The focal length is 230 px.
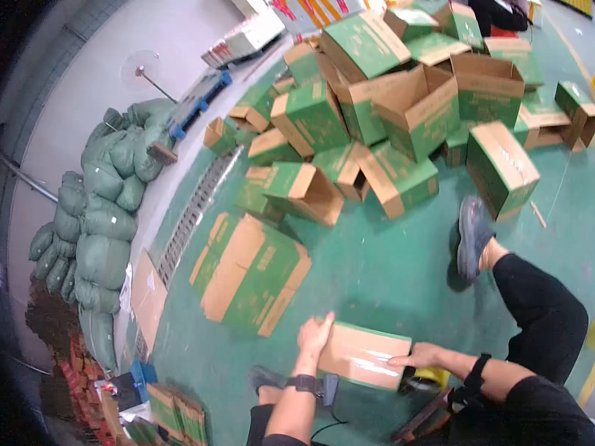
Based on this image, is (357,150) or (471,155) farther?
(357,150)

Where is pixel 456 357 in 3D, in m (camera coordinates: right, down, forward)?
(0.267, 0.237, 0.273)

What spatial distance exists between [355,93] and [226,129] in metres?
1.23

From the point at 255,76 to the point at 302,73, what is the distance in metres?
1.69

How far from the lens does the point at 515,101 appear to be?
37.2 centimetres

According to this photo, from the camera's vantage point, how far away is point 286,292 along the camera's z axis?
82.5 centimetres

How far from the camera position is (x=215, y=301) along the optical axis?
2.390 ft

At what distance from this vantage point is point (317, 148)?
0.86 m

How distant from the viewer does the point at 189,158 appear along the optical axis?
202.5 centimetres

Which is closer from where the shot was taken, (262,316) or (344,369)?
(344,369)

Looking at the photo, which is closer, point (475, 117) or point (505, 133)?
point (505, 133)

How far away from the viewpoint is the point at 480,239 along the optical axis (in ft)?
1.56

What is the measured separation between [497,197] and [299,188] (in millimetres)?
607

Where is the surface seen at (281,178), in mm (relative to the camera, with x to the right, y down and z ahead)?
(-58, -153, 774)

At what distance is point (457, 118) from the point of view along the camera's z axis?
535mm

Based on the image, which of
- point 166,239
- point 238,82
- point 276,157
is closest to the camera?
point 276,157

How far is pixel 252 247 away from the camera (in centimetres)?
74.0

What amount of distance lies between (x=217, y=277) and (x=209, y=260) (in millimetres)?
195

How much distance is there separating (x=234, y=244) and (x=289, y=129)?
0.43 m

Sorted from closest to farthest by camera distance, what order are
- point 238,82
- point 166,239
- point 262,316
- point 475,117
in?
point 475,117, point 262,316, point 166,239, point 238,82

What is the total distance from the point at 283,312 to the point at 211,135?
1200 millimetres

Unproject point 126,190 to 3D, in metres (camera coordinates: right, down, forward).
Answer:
(-2.163, -0.393, 2.255)

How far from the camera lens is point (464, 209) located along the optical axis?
52.0 cm
